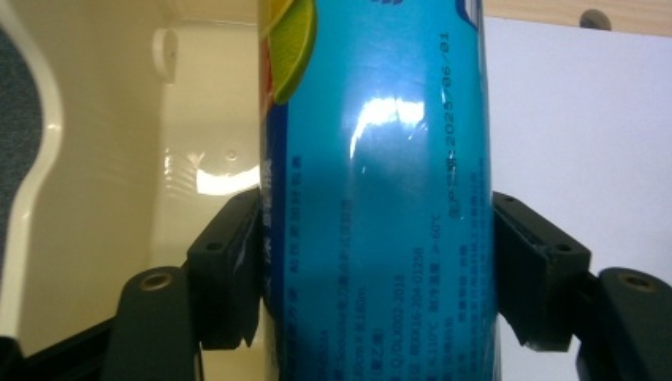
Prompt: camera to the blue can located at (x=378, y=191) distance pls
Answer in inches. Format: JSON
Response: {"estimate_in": 2.8}

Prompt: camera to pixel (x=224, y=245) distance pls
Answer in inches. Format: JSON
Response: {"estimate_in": 2.8}

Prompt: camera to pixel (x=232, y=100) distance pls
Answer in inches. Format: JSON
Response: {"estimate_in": 13.7}

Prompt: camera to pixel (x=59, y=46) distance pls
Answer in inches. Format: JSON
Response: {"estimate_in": 7.8}

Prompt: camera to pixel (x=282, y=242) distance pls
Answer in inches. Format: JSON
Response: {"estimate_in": 2.9}

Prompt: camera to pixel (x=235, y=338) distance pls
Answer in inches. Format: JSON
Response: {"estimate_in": 2.9}

